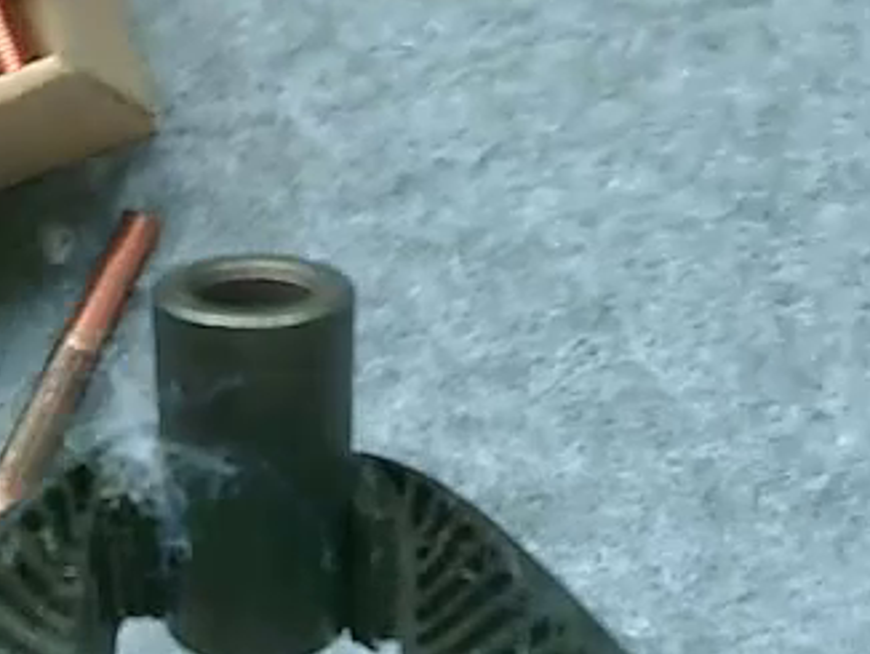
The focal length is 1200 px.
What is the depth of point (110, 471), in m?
0.111
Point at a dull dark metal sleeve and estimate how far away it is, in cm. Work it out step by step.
Location: (254, 329)
Endpoints: (168, 462), (352, 460)
Size in the image = √((352 - 168)² + (462 - 460)²) = 184 px
True size ≈ 1.6 cm
Depth = focal length × true size / size in the image = 1200 × 1.6 / 184 = 10.4 cm
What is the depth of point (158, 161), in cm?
25.8
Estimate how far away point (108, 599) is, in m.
0.105
